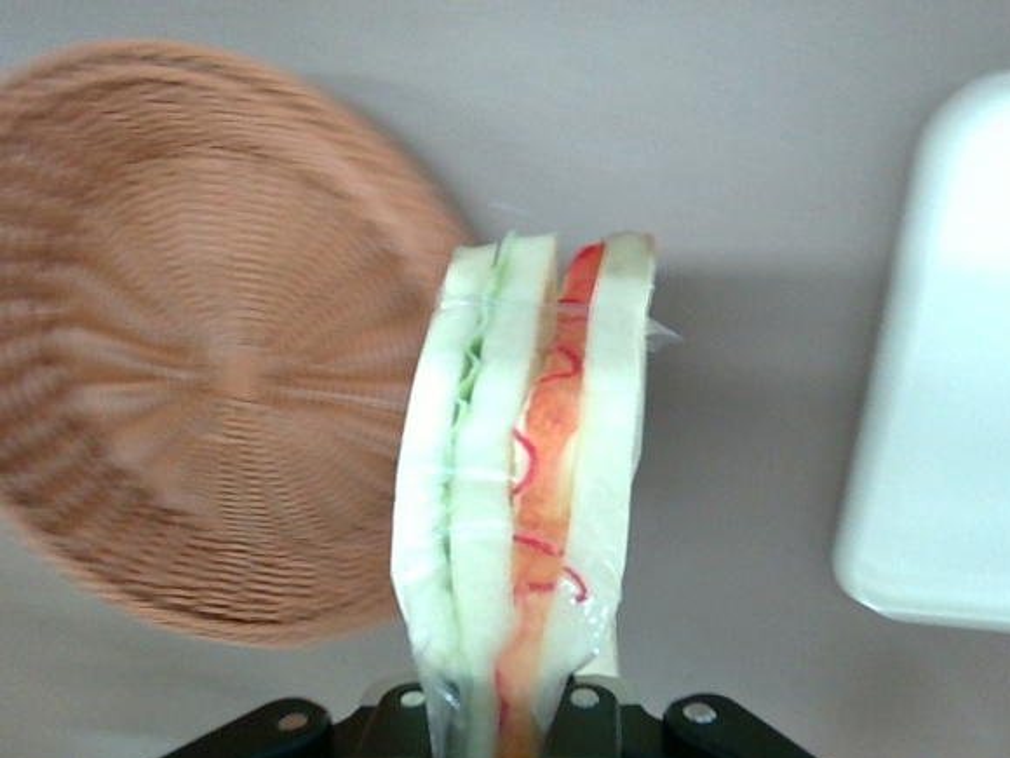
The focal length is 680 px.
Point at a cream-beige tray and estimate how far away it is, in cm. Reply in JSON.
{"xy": [1009, 351], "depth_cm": 32.3}
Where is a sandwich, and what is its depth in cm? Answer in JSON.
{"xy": [521, 488], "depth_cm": 12.5}
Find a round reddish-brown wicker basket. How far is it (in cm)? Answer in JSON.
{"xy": [194, 351], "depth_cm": 36.3}
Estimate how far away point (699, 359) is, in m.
0.344
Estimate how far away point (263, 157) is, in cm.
31.9
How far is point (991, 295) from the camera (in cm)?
31.5
